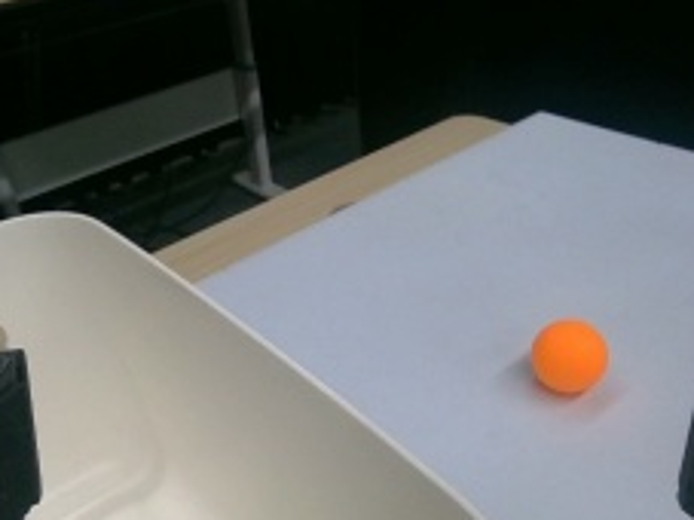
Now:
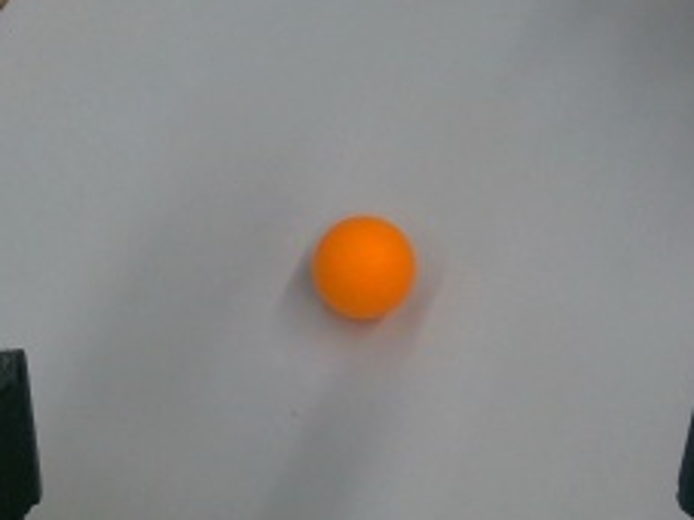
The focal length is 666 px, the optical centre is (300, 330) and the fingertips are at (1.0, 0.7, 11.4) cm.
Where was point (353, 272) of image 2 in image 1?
[561, 350]
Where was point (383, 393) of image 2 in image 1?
[564, 447]
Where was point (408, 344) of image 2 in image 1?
[593, 418]
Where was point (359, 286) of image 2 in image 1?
[563, 361]
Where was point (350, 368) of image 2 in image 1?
[544, 425]
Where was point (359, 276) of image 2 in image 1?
[565, 354]
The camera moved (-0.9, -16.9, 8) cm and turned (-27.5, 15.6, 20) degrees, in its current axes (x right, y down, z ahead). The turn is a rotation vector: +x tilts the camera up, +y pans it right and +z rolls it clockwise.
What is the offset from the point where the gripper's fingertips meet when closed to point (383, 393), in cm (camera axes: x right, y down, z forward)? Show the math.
Same point in image 1: (564, 447)
Lens distortion: small
Without the rotation = (564, 447) rotated by (27.5, -15.6, -20) degrees = (347, 60)
Shift in y = 60 - 393 = -333 px
Pixels from centre = 60 - 330 = -270 px
Depth = (focal length * move down - pixels from centre * move ahead) / shift = (666 * (-16.9) - (-270) * 8) / (-333) = (-11255.4 - (-2160)) / (-333) = -9095.4 / (-333) = 27.3 cm
Right of the camera = (x - centre x) * depth / focal length = (383 - 300) * 27.3 / 666 = 3.4 cm
Down from the camera = (y - centre y) * depth / focal length = (393 - 330) * 27.3 / 666 = 2.6 cm
From the fingertips = (right, down, depth) - fingertips = (3.4, 2.6, 27.3) - (1.0, 0.7, 11.4) = (2.4, 1.9, 15.9) cm
Between the fingers? no
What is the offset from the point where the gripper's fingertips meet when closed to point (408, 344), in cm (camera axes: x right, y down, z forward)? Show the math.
Same point in image 1: (593, 418)
Lens distortion: small
Without the rotation = (593, 418) rotated by (27.5, -15.6, -20) degrees = (366, 21)
Shift in y = 21 - 344 = -323 px
Pixels from centre = 21 - 330 = -309 px
Depth = (focal length * move down - pixels from centre * move ahead) / shift = (666 * (-16.9) - (-309) * 8) / (-323) = (-11255.4 - (-2472)) / (-323) = -8783.4 / (-323) = 27.2 cm
Right of the camera = (x - centre x) * depth / focal length = (408 - 300) * 27.2 / 666 = 4.4 cm
Down from the camera = (y - centre y) * depth / focal length = (344 - 330) * 27.2 / 666 = 0.6 cm
From the fingertips = (right, down, depth) - fingertips = (4.4, 0.6, 27.2) - (1.0, 0.7, 11.4) = (3.4, -0.1, 15.8) cm
Between the fingers? no
